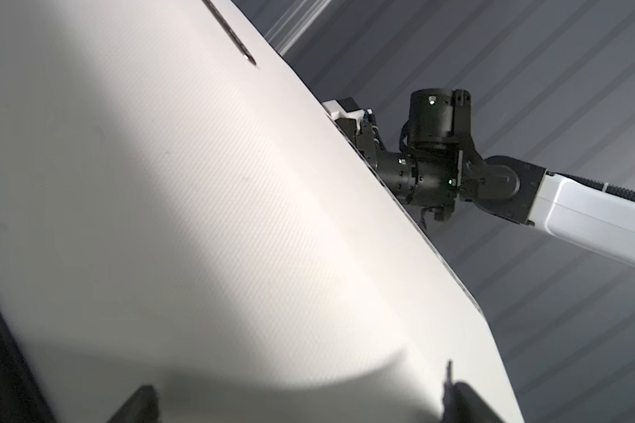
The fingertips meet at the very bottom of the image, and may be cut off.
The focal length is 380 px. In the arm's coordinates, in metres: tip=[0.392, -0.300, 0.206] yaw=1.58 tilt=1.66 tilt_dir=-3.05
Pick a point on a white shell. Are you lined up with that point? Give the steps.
White shell: at (108, 140)
Going straight down, the gripper lands at: (298, 408)
Offset right in the image ≈ -0.075 m
Offset up in the image ≈ 0.028 m
Image right, in the arm's axes = (cos(yaw), sin(yaw)) = (cos(1.58), sin(1.58)) = (-0.009, 1.000)
Image up, in the arm's axes = (-sin(yaw), cos(yaw)) = (-1.000, -0.009)
Move = offset right * image right + offset up * image up = -0.075 * (-0.009, 1.000) + 0.028 * (-1.000, -0.009) = (-0.027, -0.075) m
New position = tip + move = (0.392, -0.300) + (-0.027, -0.075) = (0.365, -0.375) m
Distance to move = sqrt((-0.027)^2 + (-0.075)^2) = 0.080 m
Lined up (within 0.02 m)? 0.080 >= 0.02, so no
